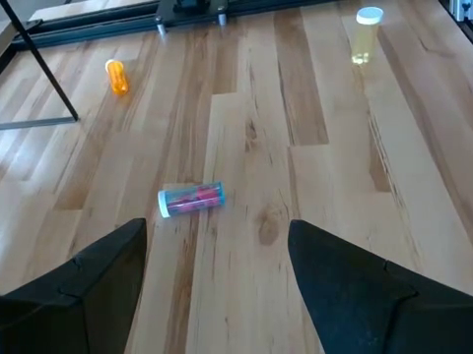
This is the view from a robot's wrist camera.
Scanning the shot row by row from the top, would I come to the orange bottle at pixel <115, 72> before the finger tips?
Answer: yes
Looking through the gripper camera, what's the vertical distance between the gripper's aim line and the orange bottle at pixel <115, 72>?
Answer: up 1.7 in
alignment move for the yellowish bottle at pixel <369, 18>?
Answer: right 7.4 in, up 4.2 in
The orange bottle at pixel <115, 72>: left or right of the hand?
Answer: left
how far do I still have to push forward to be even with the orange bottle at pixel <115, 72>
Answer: 16.0 in
